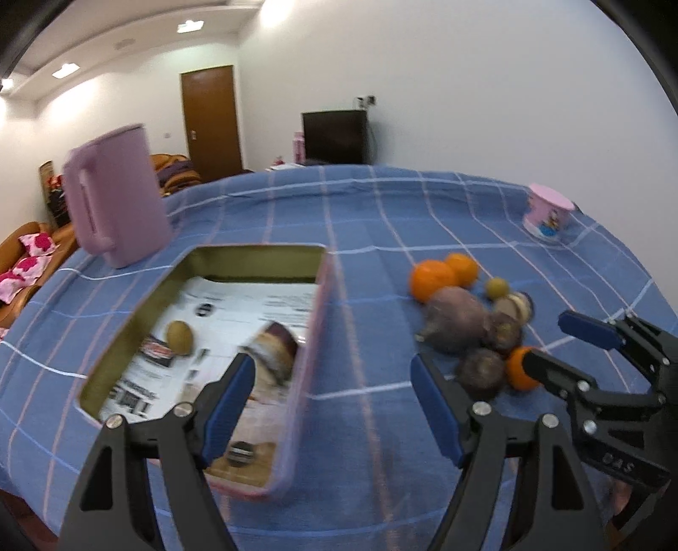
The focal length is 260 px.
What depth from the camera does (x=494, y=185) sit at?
0.42 meters

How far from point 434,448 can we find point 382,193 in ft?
1.26

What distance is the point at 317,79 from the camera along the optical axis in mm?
1673

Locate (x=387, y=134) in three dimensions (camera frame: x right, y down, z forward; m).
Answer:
(0.354, -0.993, 1.416)

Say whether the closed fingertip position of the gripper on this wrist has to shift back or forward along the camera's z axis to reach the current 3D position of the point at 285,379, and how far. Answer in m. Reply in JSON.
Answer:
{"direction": "forward", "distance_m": 0.036}

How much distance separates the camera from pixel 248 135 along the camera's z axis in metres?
3.43

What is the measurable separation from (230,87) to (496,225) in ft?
14.72

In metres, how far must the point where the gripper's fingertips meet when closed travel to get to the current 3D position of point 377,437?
0.06

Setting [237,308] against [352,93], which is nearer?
[237,308]

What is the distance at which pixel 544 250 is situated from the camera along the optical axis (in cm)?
31.8

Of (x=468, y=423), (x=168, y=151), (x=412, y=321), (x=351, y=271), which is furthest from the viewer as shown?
(x=168, y=151)

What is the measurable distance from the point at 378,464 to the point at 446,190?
17.38 inches

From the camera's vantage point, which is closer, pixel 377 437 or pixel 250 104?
pixel 377 437

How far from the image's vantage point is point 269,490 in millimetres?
78

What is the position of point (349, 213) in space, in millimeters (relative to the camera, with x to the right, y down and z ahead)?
(28, -119, 394)

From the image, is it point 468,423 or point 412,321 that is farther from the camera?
point 412,321

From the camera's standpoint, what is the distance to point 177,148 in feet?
9.98

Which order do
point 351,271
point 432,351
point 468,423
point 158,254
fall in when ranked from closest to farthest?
point 468,423 < point 432,351 < point 351,271 < point 158,254

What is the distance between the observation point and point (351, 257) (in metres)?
0.30

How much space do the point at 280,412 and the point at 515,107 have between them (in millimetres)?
1306

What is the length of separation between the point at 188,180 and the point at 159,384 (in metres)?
3.30

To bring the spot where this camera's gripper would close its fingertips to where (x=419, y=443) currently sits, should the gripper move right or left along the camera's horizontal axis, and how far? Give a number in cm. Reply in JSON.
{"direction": "right", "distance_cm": 5.3}

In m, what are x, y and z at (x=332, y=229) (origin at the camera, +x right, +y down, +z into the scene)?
(0.000, -0.084, 0.357)

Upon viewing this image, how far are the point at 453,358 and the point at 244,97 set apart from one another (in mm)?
4425

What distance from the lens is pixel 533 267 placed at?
0.27 meters

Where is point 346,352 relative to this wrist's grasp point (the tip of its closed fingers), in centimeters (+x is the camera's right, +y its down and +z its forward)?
(1.1, 1.2, 5.9)

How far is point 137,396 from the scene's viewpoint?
0.476 ft
